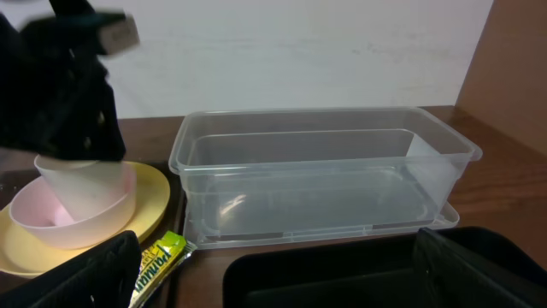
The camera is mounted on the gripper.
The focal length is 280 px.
> Would the white cup at (84, 180) be on the right or left hand side of a person looking over the camera's shoulder?
A. left
B. right
A.
> Suppose a hand presses on the camera-view right side of the white cup at (84, 180) and shoves it sideways; will the white cup at (84, 180) go toward the gripper or away from the gripper?
A. toward the gripper
B. away from the gripper
B.
> Which side of the white bowl at (38, 213) do I nudge, right or left, so it ends up farther from the middle of the image?
A. right
B. left
A.
